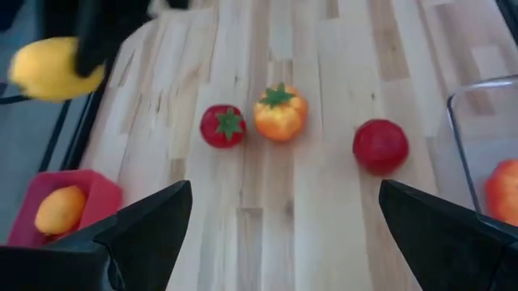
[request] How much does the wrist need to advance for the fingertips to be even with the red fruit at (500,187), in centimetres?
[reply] 13cm
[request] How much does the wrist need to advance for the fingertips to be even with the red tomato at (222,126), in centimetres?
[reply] 26cm
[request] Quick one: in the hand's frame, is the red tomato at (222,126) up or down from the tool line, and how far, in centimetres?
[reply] down 4cm
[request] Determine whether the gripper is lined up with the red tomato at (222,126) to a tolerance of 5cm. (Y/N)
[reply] N
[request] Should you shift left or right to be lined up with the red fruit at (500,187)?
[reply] right
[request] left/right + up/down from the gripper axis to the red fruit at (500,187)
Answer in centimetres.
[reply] right 23cm and down 7cm
